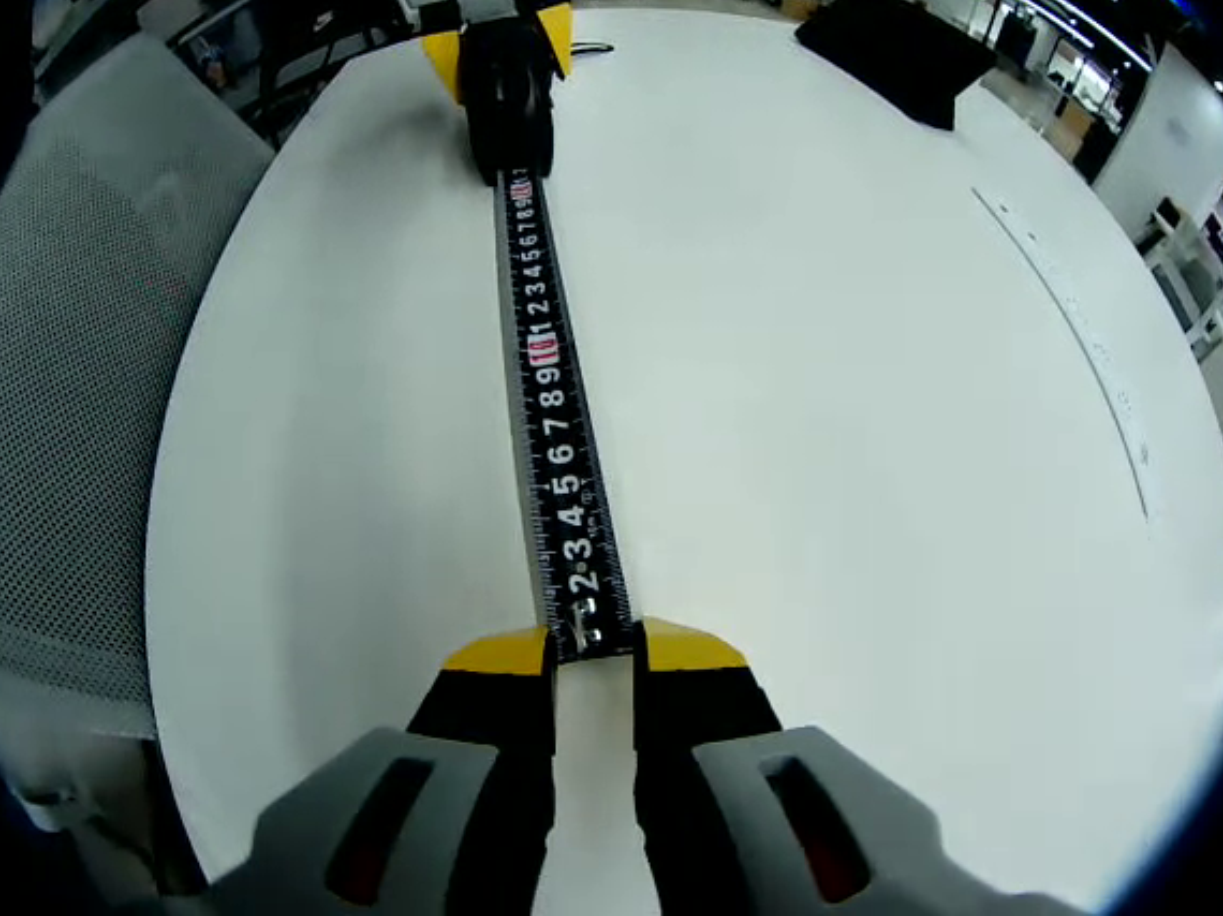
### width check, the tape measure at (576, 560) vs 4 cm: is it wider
No

